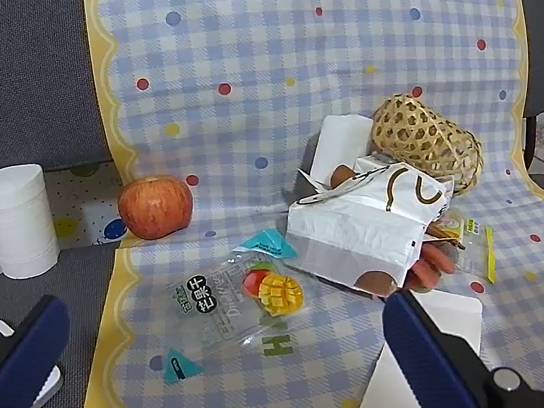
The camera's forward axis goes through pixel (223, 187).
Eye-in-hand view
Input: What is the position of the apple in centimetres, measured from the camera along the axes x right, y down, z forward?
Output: -7.0, 1.6, 40.3
